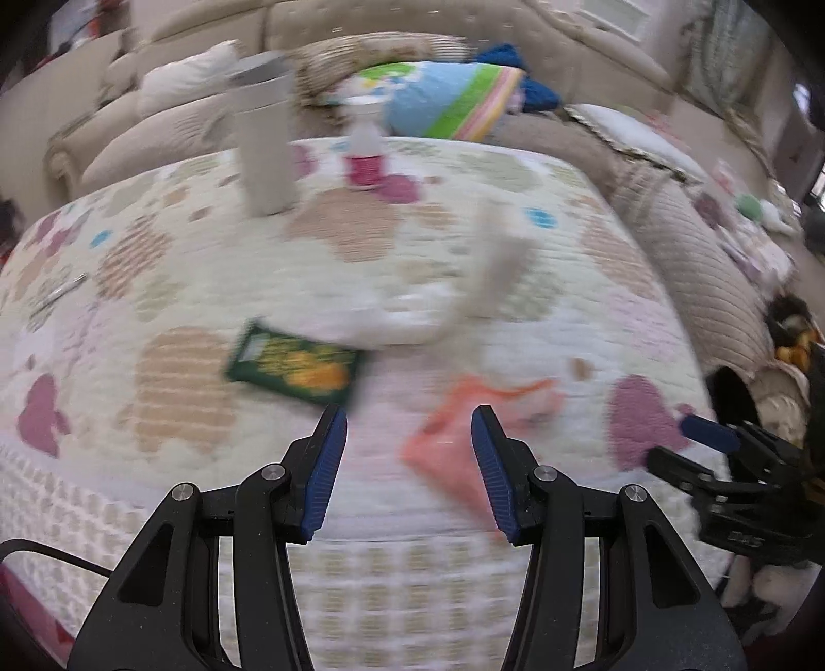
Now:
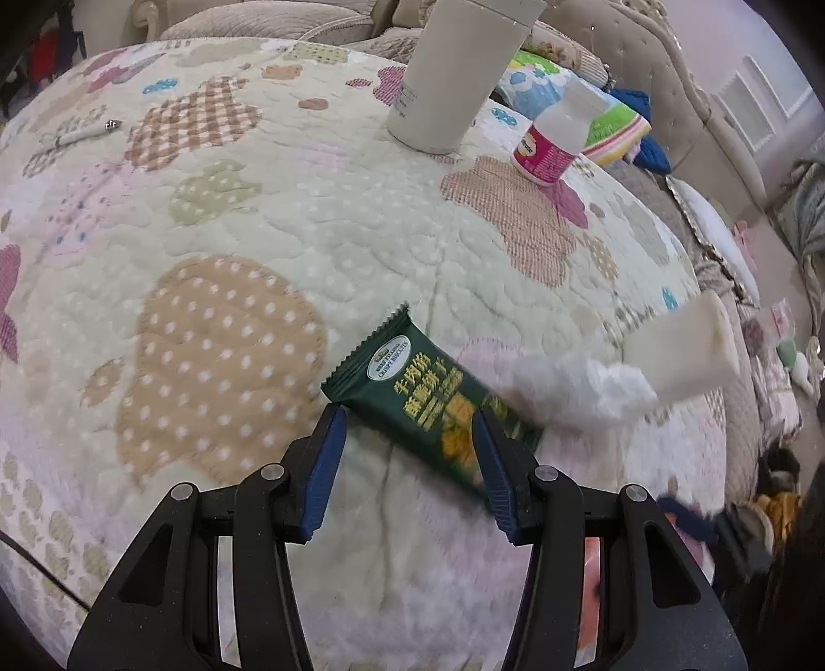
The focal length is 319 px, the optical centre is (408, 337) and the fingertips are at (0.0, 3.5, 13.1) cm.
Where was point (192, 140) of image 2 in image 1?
[135, 271]
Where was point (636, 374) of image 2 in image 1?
[438, 287]
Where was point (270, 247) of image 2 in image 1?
[191, 315]
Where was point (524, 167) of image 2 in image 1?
[351, 184]
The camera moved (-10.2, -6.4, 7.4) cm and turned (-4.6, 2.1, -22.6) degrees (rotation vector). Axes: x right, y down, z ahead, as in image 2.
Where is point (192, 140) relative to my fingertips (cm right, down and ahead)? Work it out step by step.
Match in image 1: (135, 271)
Lens distortion: too large to triangulate
Depth ~ 15.4 cm
Right of the camera ~ -15.4 cm
Down from the camera ~ -14.0 cm
Offset = (right, down, depth) - fingertips = (-15.4, -14.0, 15.4) - (0.0, 3.5, 13.1) = (-15.4, -17.5, 2.3) cm
Between the fingers? no
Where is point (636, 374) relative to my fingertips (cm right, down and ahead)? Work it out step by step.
Match in image 1: (438, 287)
Lens distortion: too large to triangulate
Depth ~ 14.1 cm
Right of the camera ~ 12.5 cm
Down from the camera ~ 2.0 cm
Offset = (right, down, depth) - fingertips = (12.5, 2.0, 14.1) - (0.0, 3.5, 13.1) = (12.5, -1.5, 1.0) cm
Between the fingers? no
